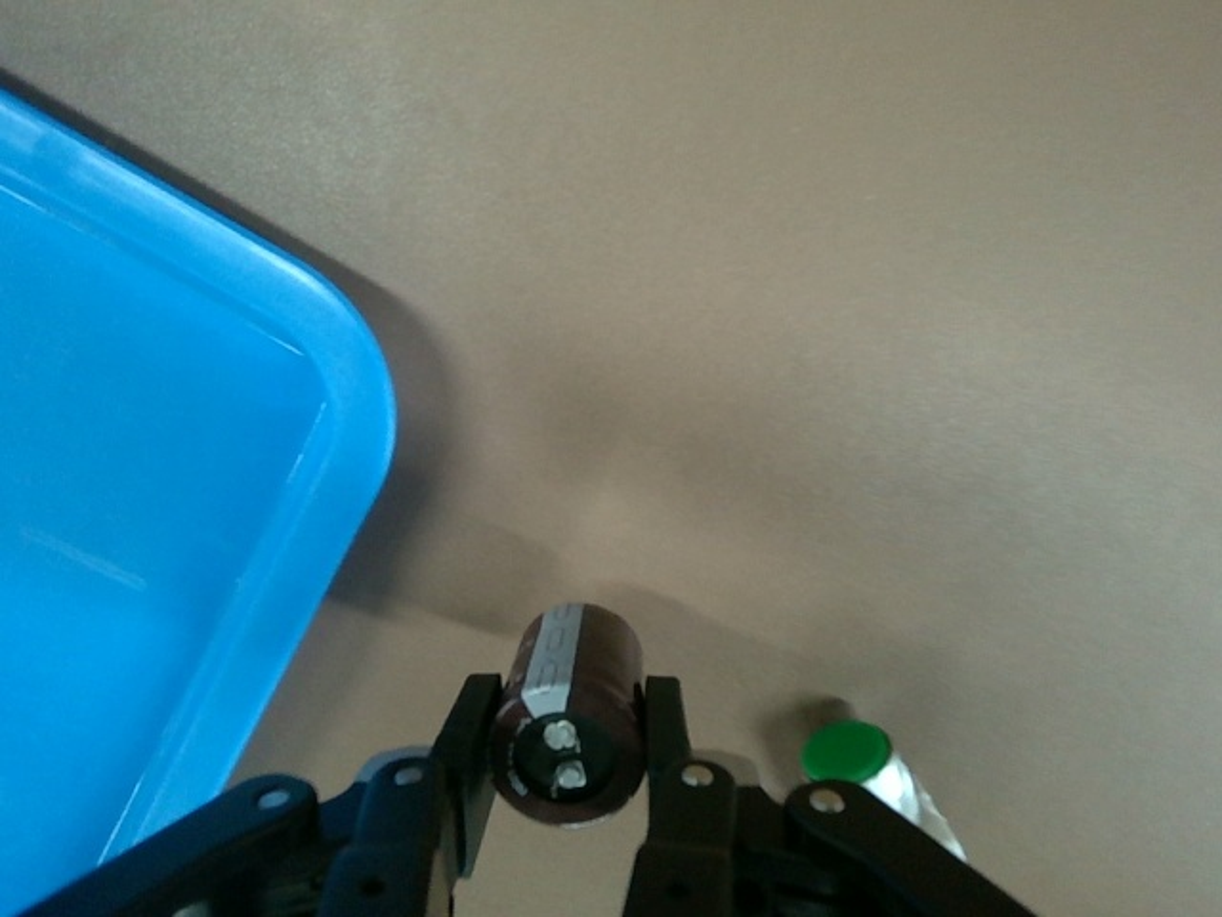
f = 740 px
Please provide the camera-relative position of the capacitor as an (x, y, z) triple in millimeters, using the convention x forward, y left, z up.
(139, 8, -42)
